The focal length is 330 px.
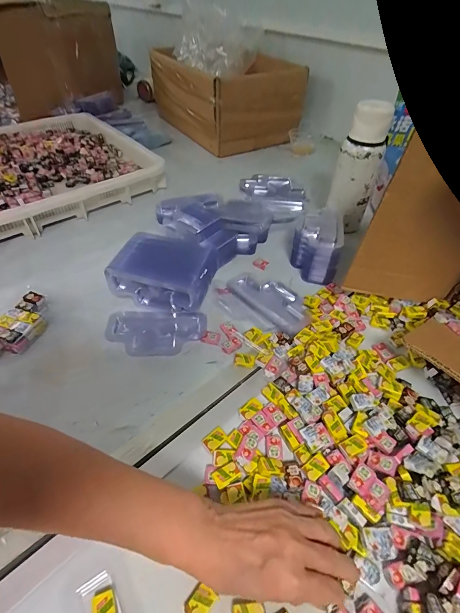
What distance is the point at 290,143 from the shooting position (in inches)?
37.54

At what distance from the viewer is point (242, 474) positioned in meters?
0.332

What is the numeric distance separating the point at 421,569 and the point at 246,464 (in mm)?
169

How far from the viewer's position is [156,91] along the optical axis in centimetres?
111.7

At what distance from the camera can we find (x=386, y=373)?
16.59 inches

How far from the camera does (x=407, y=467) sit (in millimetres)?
321

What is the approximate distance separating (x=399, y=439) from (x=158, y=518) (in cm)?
25.6

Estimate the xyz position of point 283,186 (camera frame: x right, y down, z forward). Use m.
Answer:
(0.123, -0.276, 0.747)

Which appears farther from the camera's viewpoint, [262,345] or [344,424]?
[262,345]

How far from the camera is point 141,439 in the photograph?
0.367 metres

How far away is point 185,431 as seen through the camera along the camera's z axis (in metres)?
0.374

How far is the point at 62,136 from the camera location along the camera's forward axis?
824 mm

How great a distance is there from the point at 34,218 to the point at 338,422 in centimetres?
62.5

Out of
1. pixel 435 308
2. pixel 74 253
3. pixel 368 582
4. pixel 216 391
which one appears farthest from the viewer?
pixel 74 253

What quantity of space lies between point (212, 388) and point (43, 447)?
0.673ft

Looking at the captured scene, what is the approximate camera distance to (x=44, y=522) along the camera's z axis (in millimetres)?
236

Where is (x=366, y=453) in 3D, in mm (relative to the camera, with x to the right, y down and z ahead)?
(145, 156, 345)

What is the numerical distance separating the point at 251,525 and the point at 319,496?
9.8cm

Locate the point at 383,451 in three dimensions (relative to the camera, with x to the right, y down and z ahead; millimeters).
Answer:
(161, 151, 340)

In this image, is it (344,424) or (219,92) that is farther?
(219,92)

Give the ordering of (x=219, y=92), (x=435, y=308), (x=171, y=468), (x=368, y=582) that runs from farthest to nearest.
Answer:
1. (x=219, y=92)
2. (x=435, y=308)
3. (x=171, y=468)
4. (x=368, y=582)

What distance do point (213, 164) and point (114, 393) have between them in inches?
29.63

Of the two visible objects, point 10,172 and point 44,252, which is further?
point 10,172
